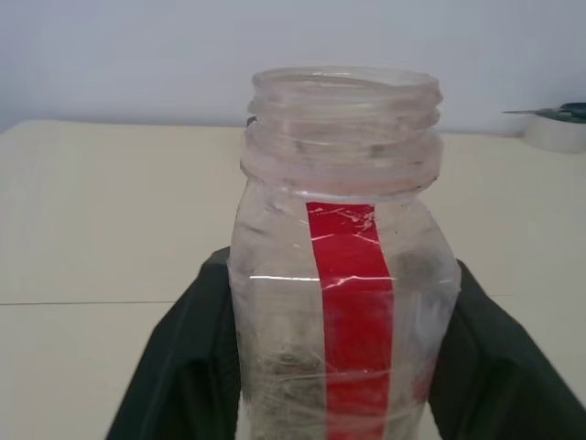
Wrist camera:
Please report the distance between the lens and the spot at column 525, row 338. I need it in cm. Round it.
6 cm
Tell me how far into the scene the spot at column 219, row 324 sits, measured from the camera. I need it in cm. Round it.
6 cm
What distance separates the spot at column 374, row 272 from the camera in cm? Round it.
6 cm
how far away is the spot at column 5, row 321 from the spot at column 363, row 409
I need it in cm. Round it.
24 cm
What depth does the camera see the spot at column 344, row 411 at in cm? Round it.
7 cm
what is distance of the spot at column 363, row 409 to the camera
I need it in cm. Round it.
7 cm
